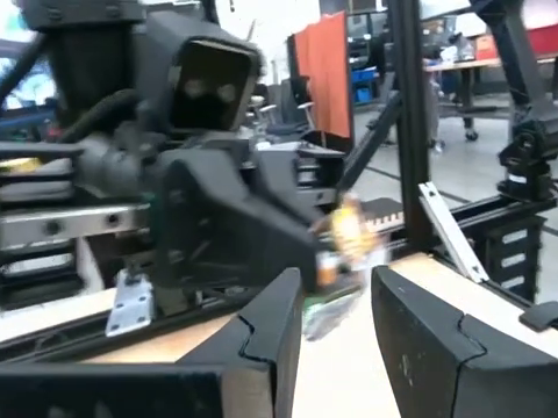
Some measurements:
Prompt: Is the distance from the camera to the spot at (172, 331) greater than the distance to the spot at (520, 58)? Answer yes or no.
Response: No.

Prompt: How far does the camera sit from the spot at (400, 223)?
Response: 0.605 m.

Prompt: Find the depth of the spot at (173, 88).
Response: 0.174 m.

Prompt: Estimate, in the real 3D scene, the distance from the spot at (287, 242) to the spot at (172, 331).
Response: 0.389 m.

